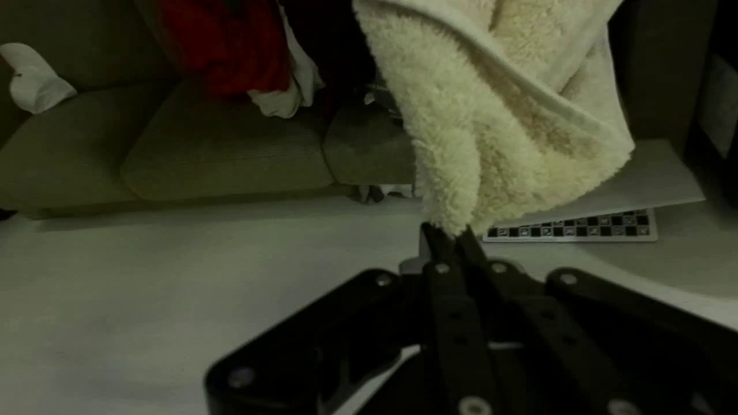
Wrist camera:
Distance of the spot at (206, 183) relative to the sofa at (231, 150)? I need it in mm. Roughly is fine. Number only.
128
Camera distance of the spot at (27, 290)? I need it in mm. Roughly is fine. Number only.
1168
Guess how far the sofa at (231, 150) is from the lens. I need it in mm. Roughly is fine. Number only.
956
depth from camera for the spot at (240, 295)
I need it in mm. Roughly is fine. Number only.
955
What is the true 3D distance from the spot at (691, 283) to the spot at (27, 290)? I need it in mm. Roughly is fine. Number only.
1544
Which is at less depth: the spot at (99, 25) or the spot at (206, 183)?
spot at (206, 183)
